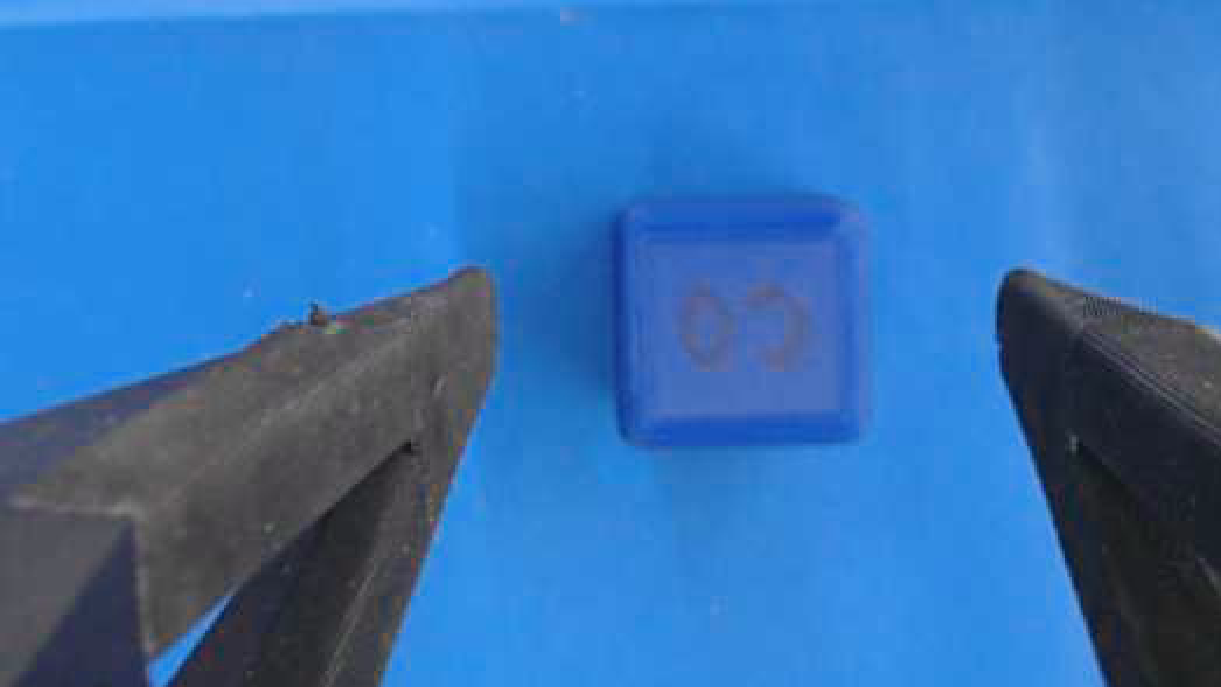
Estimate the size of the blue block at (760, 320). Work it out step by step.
Real size ≈ 4.0 cm
Edge pixels: (617, 320), (867, 320)
Size in the image = 867 - 617 = 250 px
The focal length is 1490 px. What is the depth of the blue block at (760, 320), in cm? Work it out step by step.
Distance from the camera = focal length · real size / size in the image = 1490 · 4.0 / 250 = 23.8 cm
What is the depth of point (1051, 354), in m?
0.145
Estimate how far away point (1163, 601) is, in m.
0.131
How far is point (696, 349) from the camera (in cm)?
23.7
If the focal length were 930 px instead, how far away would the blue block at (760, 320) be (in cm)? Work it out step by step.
Distance from the camera = focal length · real size / size in the image = 930 · 4.0 / 250 = 14.9 cm
